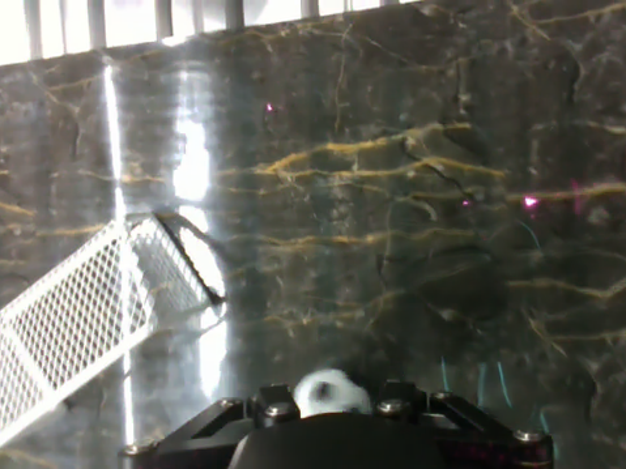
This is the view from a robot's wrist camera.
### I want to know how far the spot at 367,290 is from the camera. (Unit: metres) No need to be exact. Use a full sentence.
From the viewpoint of this photo, the spot at 367,290 is 0.29 metres away.

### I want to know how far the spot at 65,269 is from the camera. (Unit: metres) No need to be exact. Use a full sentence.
From the viewpoint of this photo, the spot at 65,269 is 0.33 metres away.

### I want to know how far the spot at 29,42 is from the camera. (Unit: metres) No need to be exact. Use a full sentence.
From the viewpoint of this photo, the spot at 29,42 is 0.34 metres away.

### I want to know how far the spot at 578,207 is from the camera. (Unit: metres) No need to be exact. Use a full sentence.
From the viewpoint of this photo, the spot at 578,207 is 0.26 metres away.

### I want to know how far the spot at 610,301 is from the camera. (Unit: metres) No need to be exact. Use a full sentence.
From the viewpoint of this photo, the spot at 610,301 is 0.26 metres away.

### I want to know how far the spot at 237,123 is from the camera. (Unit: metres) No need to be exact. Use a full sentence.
From the viewpoint of this photo, the spot at 237,123 is 0.31 metres away.

